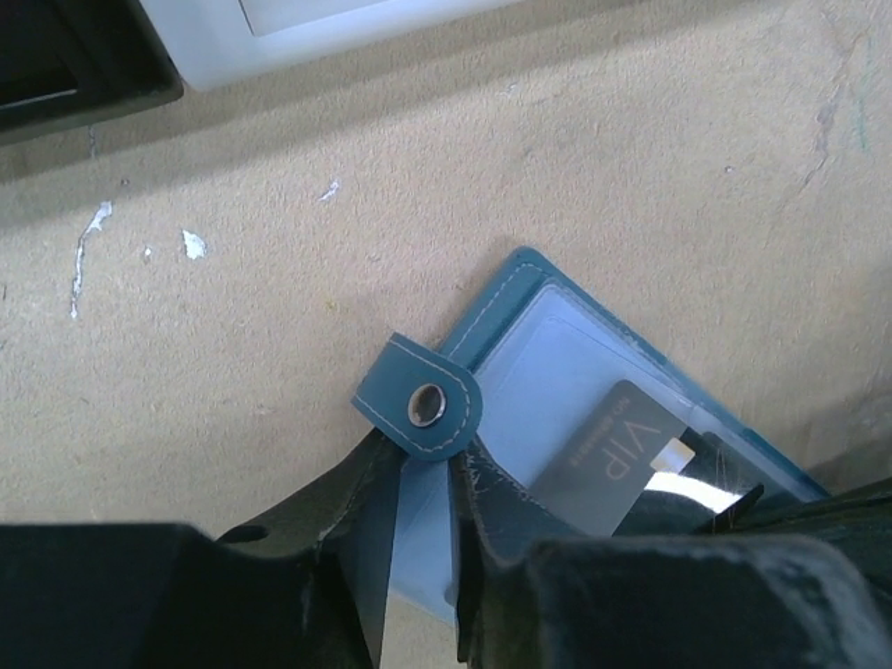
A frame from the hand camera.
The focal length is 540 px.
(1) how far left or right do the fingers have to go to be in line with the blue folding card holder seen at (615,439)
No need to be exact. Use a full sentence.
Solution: The off-center distance of the blue folding card holder seen at (615,439) from the gripper centerline is 6cm right.
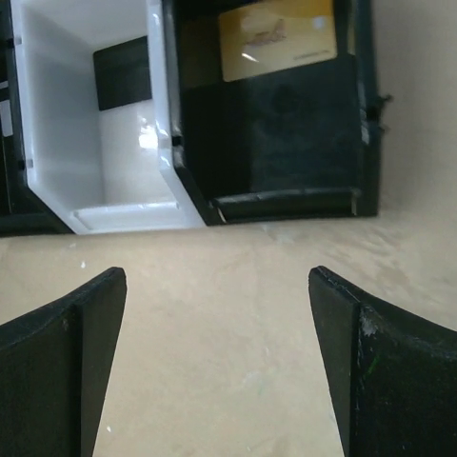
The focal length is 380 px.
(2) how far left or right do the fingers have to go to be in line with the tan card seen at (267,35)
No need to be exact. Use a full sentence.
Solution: The off-center distance of the tan card seen at (267,35) from the gripper centerline is 4cm right.
